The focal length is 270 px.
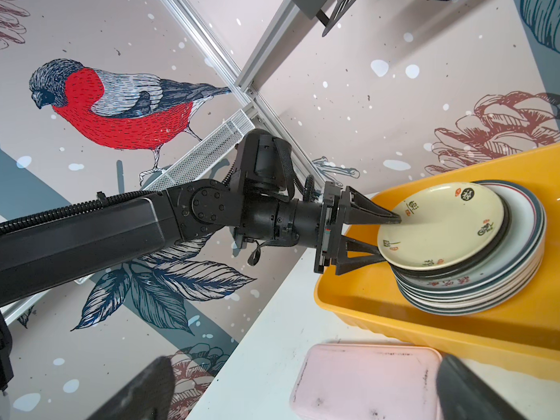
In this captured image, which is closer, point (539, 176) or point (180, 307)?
point (539, 176)

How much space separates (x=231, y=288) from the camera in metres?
0.70

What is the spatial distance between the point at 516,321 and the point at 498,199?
0.12 m

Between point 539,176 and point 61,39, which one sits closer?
point 539,176

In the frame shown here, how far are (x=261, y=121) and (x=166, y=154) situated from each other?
0.856 feet

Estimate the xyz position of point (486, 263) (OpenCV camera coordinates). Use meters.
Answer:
(0.214, 0.052, 0.255)

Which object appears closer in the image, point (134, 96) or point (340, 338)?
point (340, 338)

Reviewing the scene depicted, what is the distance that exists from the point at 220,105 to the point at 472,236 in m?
0.65

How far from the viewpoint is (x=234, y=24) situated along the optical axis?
2.100ft

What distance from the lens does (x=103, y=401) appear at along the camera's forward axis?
567 millimetres

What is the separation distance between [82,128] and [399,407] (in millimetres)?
722

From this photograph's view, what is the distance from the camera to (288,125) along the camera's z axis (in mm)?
758

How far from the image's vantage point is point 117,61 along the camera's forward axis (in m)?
0.64

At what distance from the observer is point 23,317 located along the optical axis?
1.755 ft

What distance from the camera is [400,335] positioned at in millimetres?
292

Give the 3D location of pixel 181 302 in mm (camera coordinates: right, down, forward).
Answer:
(-225, 202, 648)

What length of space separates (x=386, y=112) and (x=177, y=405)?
752 mm

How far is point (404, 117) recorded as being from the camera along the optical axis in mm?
508

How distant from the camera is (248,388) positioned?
478 mm

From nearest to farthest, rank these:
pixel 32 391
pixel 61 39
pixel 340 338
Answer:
pixel 340 338, pixel 32 391, pixel 61 39

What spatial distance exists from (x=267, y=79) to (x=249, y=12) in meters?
0.14

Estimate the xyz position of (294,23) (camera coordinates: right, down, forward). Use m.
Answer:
(0.031, -0.330, 0.511)

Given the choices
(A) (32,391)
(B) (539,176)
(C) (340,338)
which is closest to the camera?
(B) (539,176)
